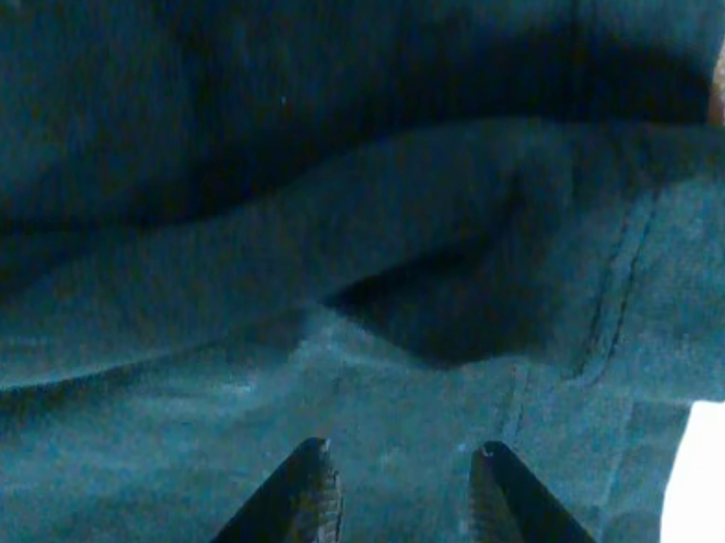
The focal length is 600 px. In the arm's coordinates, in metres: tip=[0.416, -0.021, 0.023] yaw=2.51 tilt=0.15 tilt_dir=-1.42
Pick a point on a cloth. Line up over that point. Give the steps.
Cloth: at (280, 180)
Spot straight below the gripper: (415, 375)
Error right in the image ≈ -0.026 m
Error up in the image ≈ 0.039 m
Image right, in the arm's axes = (cos(yaw), sin(yaw)) = (cos(2.51), sin(2.51)) = (-0.807, 0.590)
Image up, in the arm's axes = (-sin(yaw), cos(yaw)) = (-0.590, -0.807)
Move = error right × image right + error up × image up = -0.026 × (-0.807, 0.590) + 0.039 × (-0.590, -0.807) = (-0.002, -0.047) m
Goal = tip + move = (0.416, -0.021) + (-0.002, -0.047) = (0.414, -0.068) m
Length of the move = √((-0.002)² + (-0.047)²) = 0.047 m
Lined up to begin with (within 0.02 m)? 0.047 ≥ 0.02, so no
